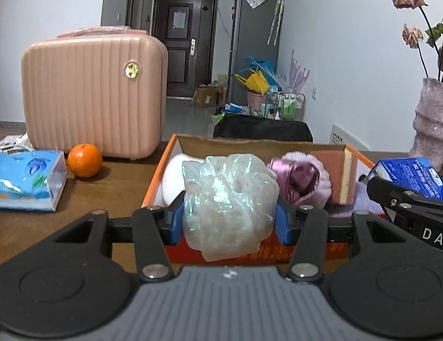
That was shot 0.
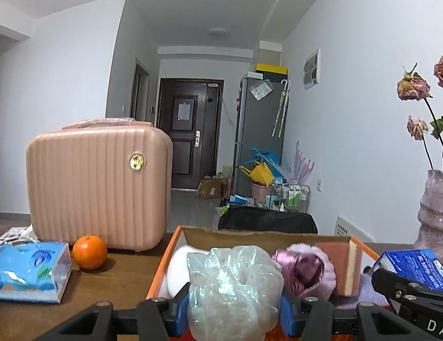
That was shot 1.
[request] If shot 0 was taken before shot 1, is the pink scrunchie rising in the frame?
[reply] no
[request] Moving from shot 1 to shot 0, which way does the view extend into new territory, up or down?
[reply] down
